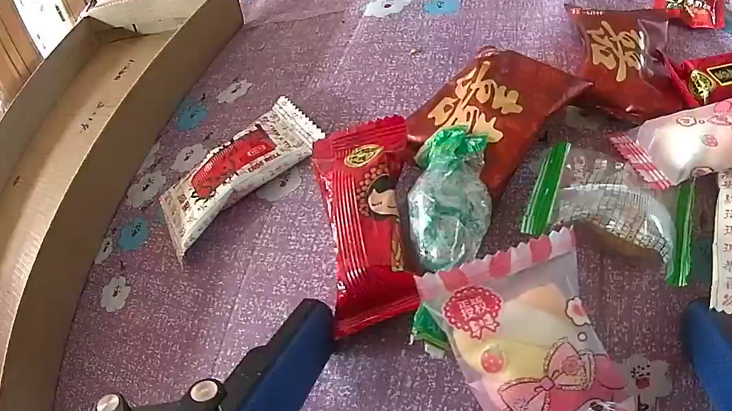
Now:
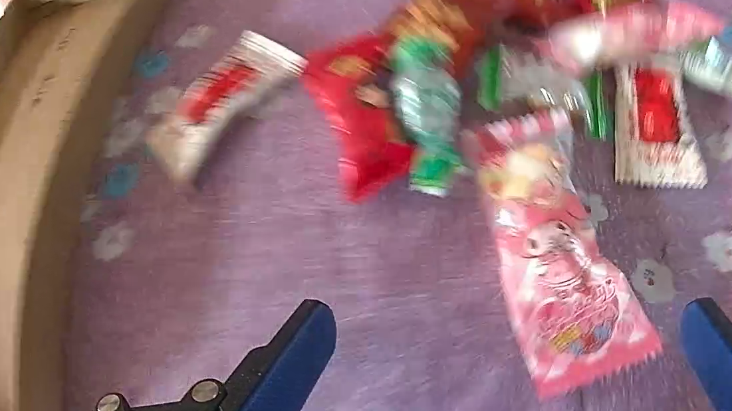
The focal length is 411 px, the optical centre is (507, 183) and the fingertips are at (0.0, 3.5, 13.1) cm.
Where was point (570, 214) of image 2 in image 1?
[607, 387]
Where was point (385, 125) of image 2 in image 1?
[391, 245]
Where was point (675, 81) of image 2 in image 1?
out of view
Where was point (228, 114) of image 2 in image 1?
[231, 193]
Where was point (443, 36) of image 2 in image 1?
[488, 130]
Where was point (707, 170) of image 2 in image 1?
out of view
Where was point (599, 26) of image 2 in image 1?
[699, 121]
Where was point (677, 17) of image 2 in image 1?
out of view
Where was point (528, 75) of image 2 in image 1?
[597, 187]
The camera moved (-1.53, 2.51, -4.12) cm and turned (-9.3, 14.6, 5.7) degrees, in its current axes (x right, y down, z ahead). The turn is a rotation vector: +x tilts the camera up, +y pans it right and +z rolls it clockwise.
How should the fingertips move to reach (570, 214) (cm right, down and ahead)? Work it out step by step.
In image 1: (607, 387)
Lens distortion: too large to triangulate
Estimated depth ≈ 13.6 cm
Right of the camera = (x − centre x) × depth ÷ focal length = (570 − 507) × 13.6 ÷ 411 = 2.1 cm
Down from the camera = (y − centre y) × depth ÷ focal length = (214 − 183) × 13.6 ÷ 411 = 1.0 cm
Offset = (right, down, depth) − fingertips = (2.1, 1.0, 13.6) − (0.0, 3.5, 13.1) = (2.1, -2.5, 0.5) cm
Is that point where the fingertips would close? no
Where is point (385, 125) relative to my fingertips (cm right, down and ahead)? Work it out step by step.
In image 1: (391, 245)
Lens distortion: small
With the camera's turn undone = (391, 245) rotated by (9.3, -14.6, -5.7) degrees = (273, 199)
Disparity in x = 273 − 385 = -112 px
Pixels from centre = 273 − 507 = -234 px
Depth = (focal length × move right − pixels from centre × move ahead) ÷ disparity = (411 × (-1.53) − (-234) × (-4.12)) ÷ (-112) = (-628.83 − 964.08) ÷ (-112) = -1592.91 ÷ (-112) = 14.2 cm
Right of the camera ≈ -4.4 cm
Down from the camera ≈ -2.1 cm
Offset = (right, down, depth) − fingertips = (-4.4, -2.1, 14.2) − (0.0, 3.5, 13.1) = (-4.4, -5.6, 1.1) cm
Is that point where the fingertips would close? no
